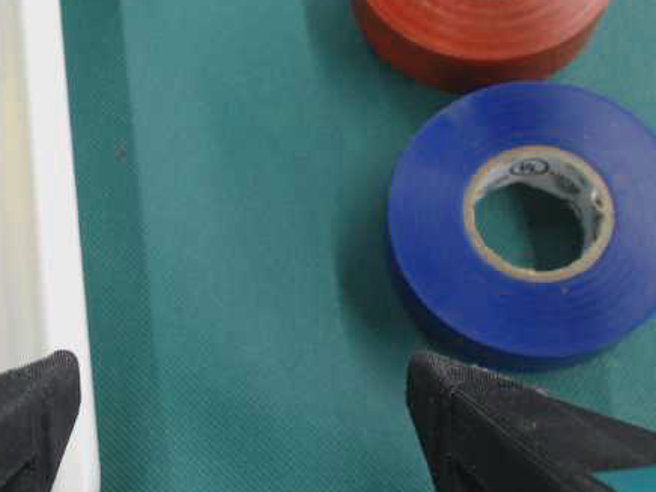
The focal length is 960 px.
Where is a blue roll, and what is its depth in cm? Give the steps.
Position in the image: (555, 139)
Edges: (539, 83), (539, 367)
Span in pixels = 367 − 83 = 284 px
True span ≈ 7.5 cm
Distance = focal length × true span ÷ span in pixels = 960 × 7.5 ÷ 284 = 25.4 cm
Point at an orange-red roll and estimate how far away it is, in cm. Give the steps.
Position in the image: (458, 38)
Edges: (366, 36), (589, 36)
Span in pixels = 589 − 366 = 223 px
True span ≈ 6.0 cm
Distance = focal length × true span ÷ span in pixels = 960 × 6.0 ÷ 223 = 25.8 cm
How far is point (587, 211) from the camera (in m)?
0.247
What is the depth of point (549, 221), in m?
0.259
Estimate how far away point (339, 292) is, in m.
0.259
